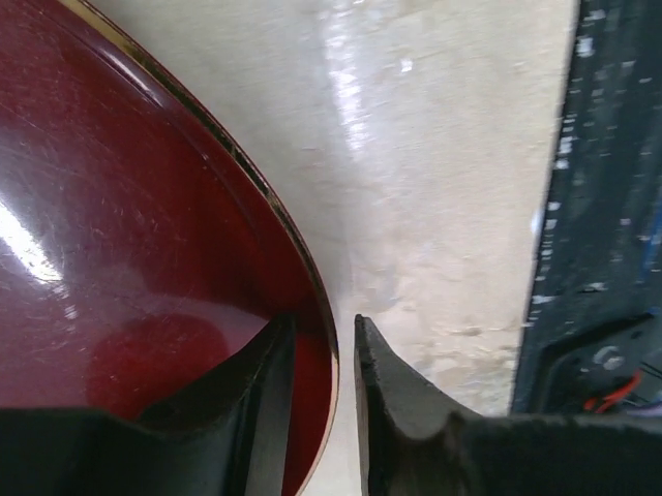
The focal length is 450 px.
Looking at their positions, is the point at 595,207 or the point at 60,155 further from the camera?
the point at 595,207

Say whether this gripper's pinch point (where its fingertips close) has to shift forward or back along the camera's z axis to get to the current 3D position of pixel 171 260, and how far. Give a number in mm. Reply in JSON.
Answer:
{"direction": "back", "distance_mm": 22}

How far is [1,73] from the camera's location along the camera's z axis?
9.3 centimetres

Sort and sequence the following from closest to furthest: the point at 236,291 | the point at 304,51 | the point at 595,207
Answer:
the point at 304,51 → the point at 236,291 → the point at 595,207

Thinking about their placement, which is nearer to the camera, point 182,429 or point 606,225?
point 182,429

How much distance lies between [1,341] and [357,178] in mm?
111

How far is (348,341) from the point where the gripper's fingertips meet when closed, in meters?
0.032

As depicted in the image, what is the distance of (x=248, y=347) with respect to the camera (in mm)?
111

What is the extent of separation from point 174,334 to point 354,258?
0.063m

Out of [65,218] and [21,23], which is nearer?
[21,23]

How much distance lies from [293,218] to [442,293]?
0.250 ft

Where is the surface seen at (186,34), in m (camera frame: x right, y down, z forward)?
(-0.032, -0.047, 0.100)

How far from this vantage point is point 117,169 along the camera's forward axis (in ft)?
0.357

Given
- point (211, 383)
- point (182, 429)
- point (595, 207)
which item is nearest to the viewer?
point (182, 429)

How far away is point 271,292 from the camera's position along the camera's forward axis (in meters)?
0.141

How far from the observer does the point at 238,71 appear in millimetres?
108

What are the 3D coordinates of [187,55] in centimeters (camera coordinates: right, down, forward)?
(-3.2, -4.4, 10.2)

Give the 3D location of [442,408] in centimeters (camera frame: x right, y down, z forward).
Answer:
(1.9, 2.7, 7.5)

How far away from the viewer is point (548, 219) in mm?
173

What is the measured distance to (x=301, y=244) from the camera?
0.135 meters

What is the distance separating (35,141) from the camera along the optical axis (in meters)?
0.101

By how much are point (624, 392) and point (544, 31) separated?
0.251 m

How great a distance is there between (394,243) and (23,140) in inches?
4.25

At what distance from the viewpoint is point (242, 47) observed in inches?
4.12

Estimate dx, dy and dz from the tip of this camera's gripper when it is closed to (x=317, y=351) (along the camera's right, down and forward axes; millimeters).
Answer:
(-3, 11, 7)

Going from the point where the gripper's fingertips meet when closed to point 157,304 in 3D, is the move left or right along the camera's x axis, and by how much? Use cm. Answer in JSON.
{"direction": "left", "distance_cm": 4.9}

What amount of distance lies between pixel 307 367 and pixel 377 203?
6.3 centimetres
